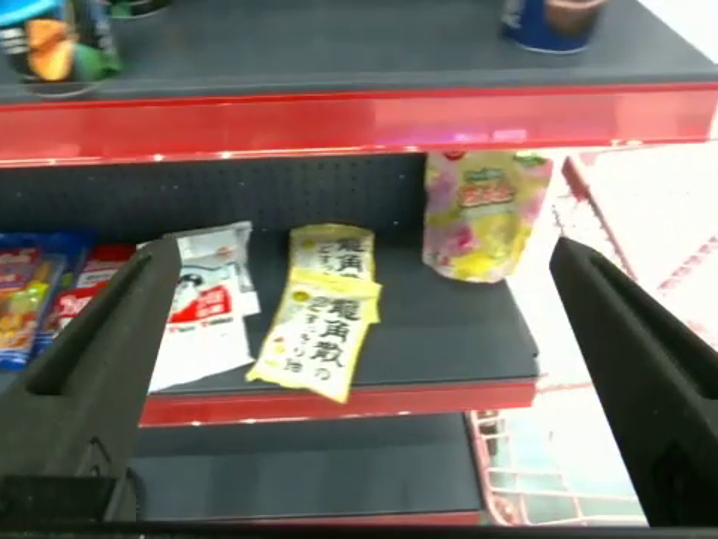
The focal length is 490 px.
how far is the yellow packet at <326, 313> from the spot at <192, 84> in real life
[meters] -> approx. 0.414 m
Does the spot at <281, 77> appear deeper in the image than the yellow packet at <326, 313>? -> no
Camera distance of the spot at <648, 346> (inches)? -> approx. 3.6 in
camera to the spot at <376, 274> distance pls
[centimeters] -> approx. 76.2 cm
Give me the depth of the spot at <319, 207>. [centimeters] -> approx. 79.2 cm
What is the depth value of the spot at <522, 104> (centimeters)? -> approx. 33.7 cm
